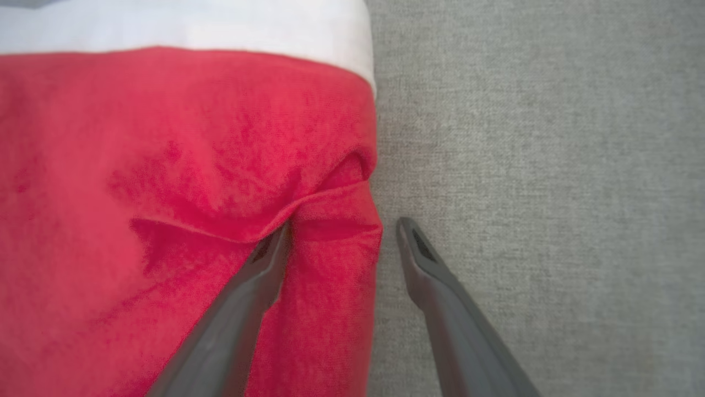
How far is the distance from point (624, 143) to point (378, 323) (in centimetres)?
9.8

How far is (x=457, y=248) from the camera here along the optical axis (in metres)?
0.088

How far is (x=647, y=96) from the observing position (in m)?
0.081

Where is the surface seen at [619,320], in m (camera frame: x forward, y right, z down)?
(0.077, 0.080, 0.031)

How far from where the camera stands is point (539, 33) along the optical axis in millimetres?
90

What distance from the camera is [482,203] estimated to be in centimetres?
8.8

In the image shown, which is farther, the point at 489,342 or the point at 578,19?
the point at 578,19

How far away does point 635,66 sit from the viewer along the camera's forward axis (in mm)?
82

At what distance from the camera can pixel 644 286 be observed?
7.6 cm

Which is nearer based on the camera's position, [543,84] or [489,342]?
[489,342]

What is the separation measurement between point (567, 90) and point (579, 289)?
64mm

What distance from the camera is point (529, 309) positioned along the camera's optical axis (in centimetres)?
8.2

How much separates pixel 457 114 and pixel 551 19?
0.156 ft

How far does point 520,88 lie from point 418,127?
0.036m

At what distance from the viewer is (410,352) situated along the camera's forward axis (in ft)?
0.290

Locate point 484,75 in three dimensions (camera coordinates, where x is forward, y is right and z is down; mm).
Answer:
(92, 46, -49)

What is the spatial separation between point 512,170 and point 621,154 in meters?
0.033

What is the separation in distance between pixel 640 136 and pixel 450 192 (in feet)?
0.201

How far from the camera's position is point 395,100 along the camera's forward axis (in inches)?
3.84

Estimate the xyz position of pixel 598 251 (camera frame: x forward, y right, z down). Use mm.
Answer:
(79, 75, 11)

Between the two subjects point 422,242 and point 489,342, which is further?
point 422,242
